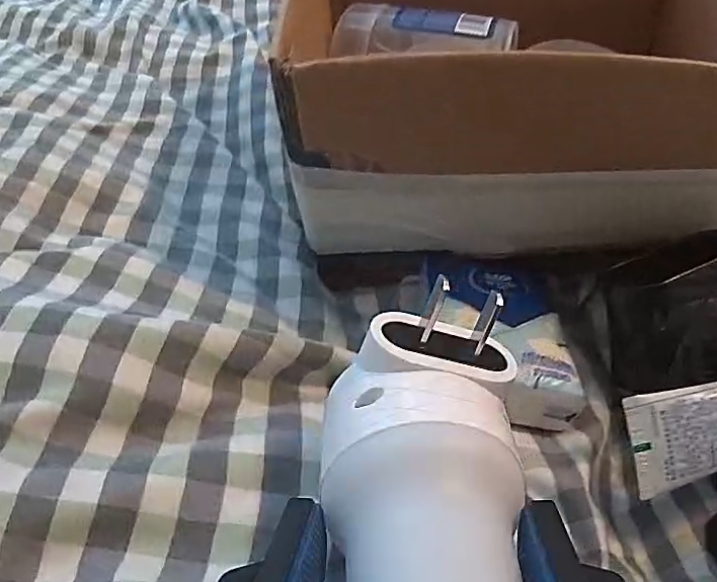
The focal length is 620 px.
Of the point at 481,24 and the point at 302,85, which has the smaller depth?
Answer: The point at 302,85
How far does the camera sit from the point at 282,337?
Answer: 194 mm
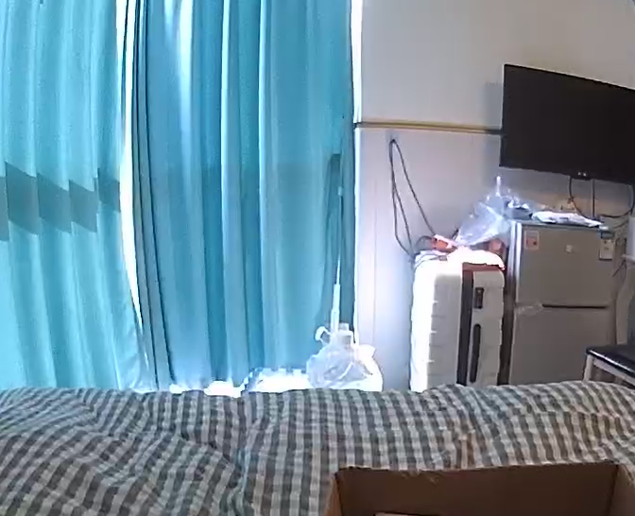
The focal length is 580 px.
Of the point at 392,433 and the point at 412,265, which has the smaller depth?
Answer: The point at 392,433
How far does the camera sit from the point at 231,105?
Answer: 2381 mm
